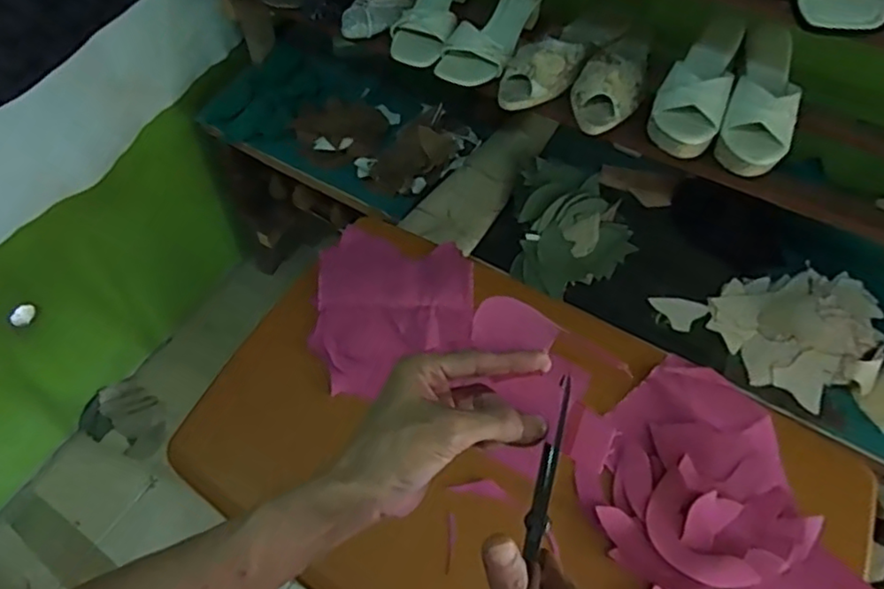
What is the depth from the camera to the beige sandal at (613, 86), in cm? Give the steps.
Edges: (640, 39), (583, 132)
Real size across the view ≈ 15.5 cm
Size in pixels = √((640 - 583)² + (132 - 39)²) = 109 px
Focal length ≈ 620 px
Depth = focal length · real size / size in pixels = 620 · 15.5 / 109 = 88.2 cm
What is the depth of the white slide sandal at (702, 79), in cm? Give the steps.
Edges: (719, 16), (672, 156)
Real size across the view ≈ 19.9 cm
Size in pixels = √((719 - 672)² + (156 - 16)²) = 148 px
Depth = focal length · real size / size in pixels = 620 · 19.9 / 148 = 83.4 cm
